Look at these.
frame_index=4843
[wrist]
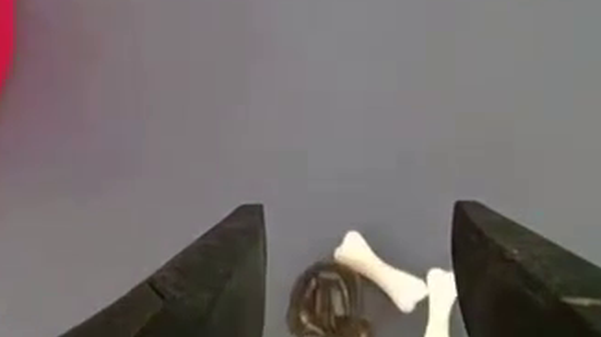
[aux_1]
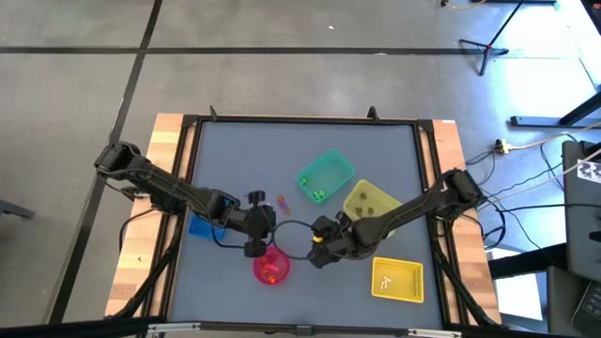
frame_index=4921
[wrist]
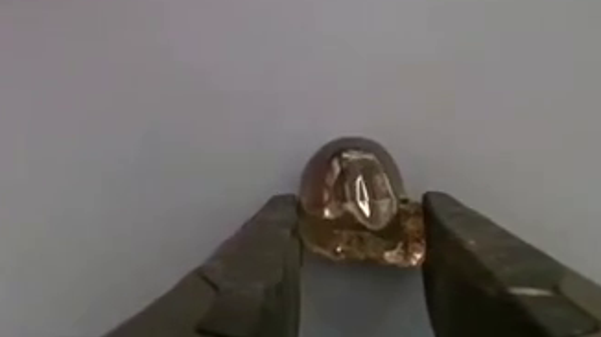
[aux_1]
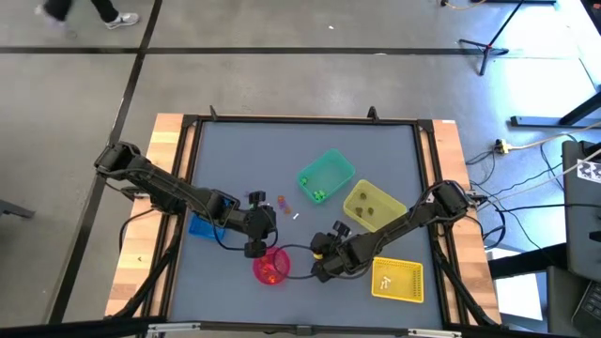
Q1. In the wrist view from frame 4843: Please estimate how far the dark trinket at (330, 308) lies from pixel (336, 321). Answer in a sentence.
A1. I'd say 0.3cm.

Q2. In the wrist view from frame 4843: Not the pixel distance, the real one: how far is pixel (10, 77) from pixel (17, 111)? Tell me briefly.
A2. Estimated: 1.1cm.

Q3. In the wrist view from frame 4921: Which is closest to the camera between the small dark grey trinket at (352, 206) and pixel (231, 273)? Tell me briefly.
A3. Should be pixel (231, 273).

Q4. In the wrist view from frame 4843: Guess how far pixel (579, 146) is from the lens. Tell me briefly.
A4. 15.9cm or so.

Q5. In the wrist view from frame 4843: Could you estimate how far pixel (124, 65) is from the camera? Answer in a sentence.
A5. It's roughly 17.9cm from the lens.

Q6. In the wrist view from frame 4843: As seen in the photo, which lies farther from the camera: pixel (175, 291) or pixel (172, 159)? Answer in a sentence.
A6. I think pixel (172, 159).

